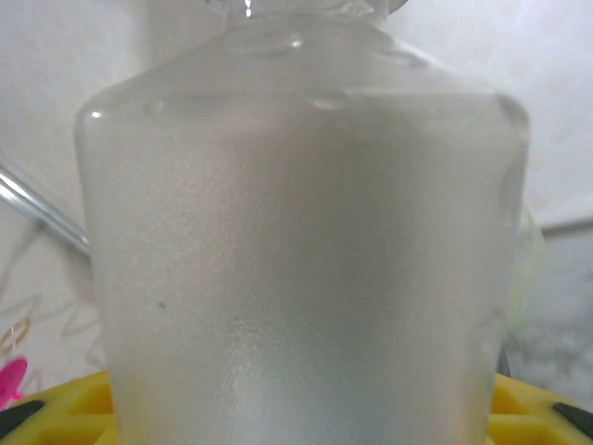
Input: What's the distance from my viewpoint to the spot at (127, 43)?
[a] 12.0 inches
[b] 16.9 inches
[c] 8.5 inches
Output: [b]
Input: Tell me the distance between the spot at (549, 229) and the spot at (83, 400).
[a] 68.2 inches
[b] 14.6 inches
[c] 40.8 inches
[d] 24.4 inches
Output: [d]
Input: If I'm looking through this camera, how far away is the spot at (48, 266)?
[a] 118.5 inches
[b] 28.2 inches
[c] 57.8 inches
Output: [b]
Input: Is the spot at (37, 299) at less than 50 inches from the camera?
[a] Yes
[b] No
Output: [a]
